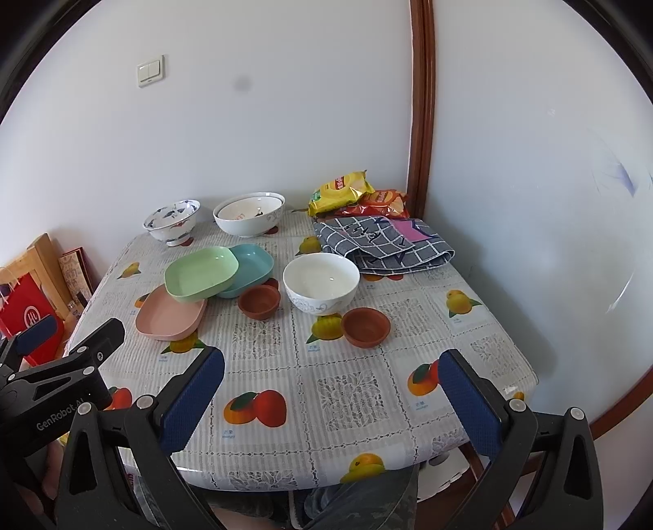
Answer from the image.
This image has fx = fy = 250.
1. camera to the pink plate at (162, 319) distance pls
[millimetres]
388
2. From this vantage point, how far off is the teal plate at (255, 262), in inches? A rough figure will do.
20
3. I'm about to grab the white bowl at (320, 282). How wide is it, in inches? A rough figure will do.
5
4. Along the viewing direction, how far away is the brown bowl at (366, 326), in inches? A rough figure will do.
15
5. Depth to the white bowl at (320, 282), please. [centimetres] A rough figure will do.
44
